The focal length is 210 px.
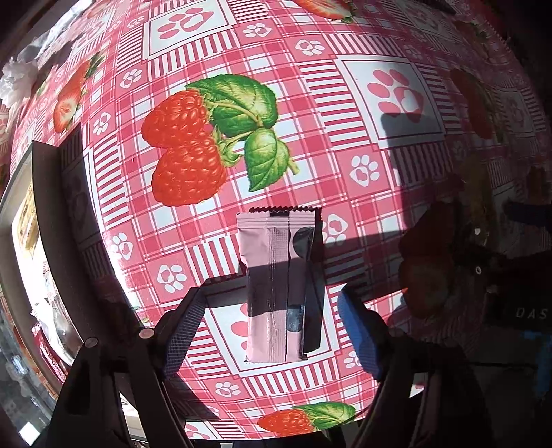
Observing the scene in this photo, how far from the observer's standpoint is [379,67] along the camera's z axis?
96 mm
